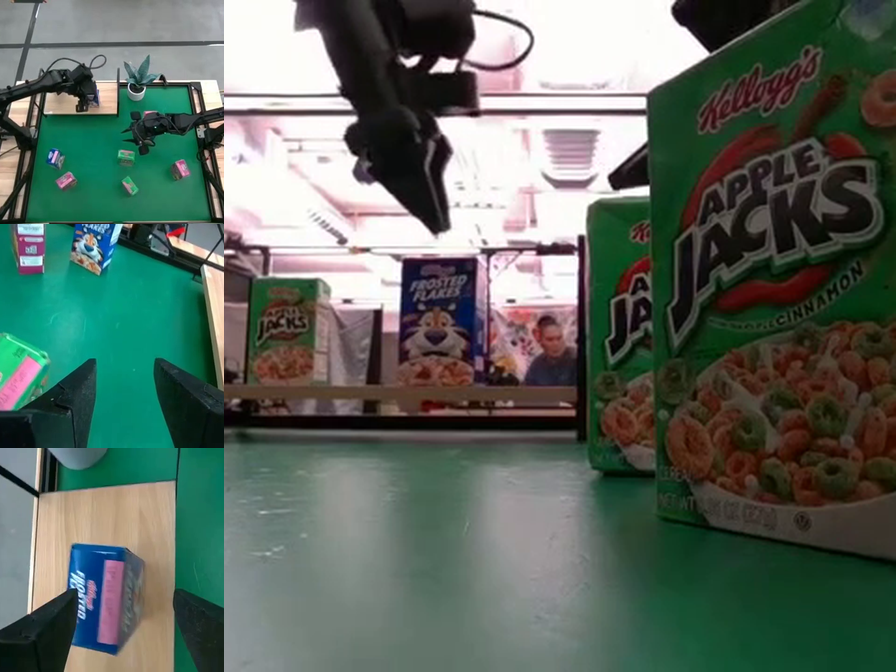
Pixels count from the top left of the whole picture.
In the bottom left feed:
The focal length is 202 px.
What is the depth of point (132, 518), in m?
0.26
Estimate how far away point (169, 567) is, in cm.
24.1
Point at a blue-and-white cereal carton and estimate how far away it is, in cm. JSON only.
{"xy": [106, 597], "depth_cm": 13.3}
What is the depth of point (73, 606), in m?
0.09
